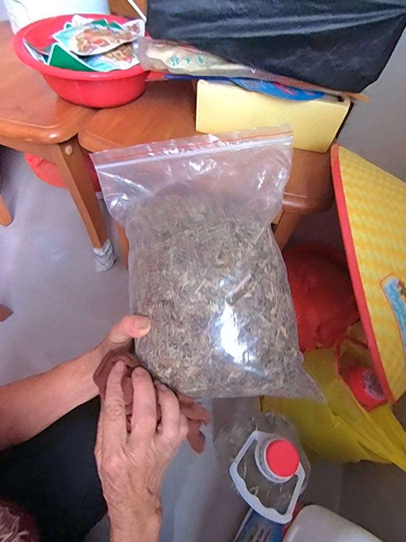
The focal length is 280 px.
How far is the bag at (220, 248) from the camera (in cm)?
31.1
